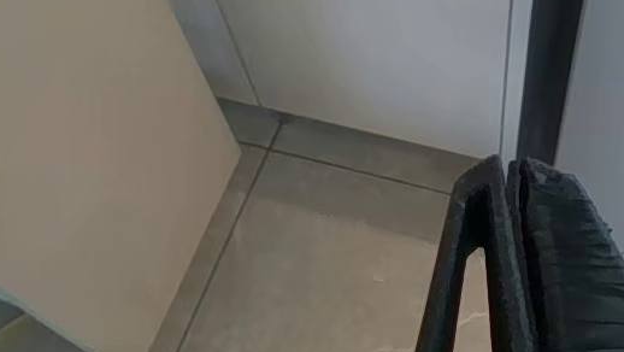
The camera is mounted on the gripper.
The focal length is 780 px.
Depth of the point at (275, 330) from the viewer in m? 0.913m
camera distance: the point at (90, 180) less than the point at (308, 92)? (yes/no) Yes
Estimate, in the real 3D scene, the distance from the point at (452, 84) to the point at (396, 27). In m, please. 0.088m
